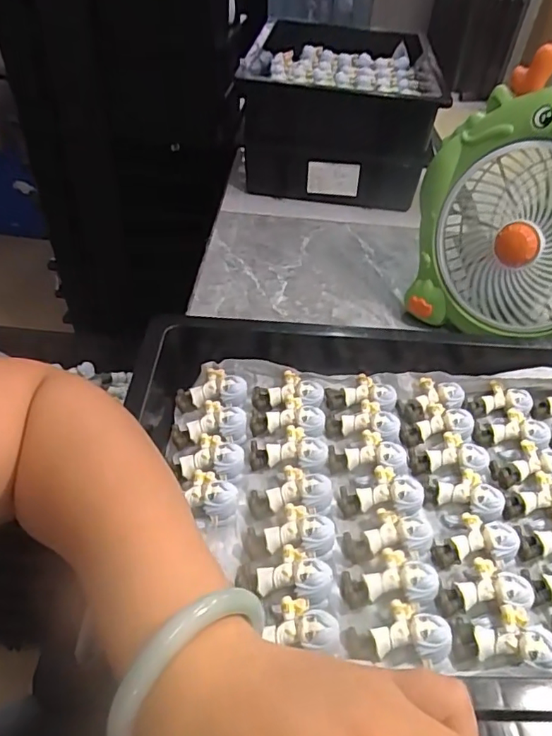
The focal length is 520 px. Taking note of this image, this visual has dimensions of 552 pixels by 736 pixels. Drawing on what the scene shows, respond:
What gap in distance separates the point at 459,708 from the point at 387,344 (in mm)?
375

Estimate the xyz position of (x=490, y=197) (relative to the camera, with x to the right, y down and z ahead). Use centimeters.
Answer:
(25.1, -19.8, 60.6)

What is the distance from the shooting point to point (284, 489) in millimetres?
386

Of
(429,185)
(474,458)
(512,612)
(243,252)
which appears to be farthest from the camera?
(243,252)

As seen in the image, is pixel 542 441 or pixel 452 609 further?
pixel 542 441

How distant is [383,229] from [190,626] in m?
0.741

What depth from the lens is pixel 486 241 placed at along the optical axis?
63.0 cm

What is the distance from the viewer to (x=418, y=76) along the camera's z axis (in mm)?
911

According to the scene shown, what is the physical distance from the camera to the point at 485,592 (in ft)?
1.077

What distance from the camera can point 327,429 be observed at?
1.468 ft

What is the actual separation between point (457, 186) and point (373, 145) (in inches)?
10.68

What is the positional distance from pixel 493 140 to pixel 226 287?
0.339 meters

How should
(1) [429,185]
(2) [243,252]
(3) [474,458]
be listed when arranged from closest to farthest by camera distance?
(3) [474,458], (1) [429,185], (2) [243,252]

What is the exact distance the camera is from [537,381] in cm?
46.7

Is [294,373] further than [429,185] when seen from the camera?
No

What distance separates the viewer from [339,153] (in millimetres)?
783

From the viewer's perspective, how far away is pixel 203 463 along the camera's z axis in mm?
401

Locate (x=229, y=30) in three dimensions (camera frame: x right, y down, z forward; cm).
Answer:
(-8.5, -63.8, 102.6)

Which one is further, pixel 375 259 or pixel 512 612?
pixel 375 259

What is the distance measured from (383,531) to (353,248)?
1.635 feet

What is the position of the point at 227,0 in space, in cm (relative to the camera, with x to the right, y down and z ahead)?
(-8.5, -65.9, 97.8)

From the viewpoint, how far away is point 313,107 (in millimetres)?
735

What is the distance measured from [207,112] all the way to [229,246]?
0.565 metres
